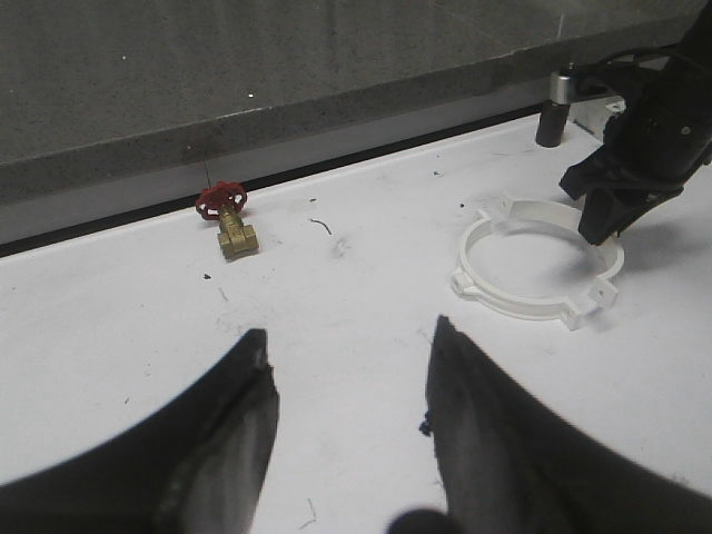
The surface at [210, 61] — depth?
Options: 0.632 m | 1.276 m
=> 0.632 m
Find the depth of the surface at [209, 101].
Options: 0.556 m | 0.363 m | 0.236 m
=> 0.556 m
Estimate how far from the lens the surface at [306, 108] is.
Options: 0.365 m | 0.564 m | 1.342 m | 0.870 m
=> 0.564 m
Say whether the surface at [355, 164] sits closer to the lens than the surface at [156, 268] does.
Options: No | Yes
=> No
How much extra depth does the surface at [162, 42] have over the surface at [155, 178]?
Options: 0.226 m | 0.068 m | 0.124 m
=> 0.124 m
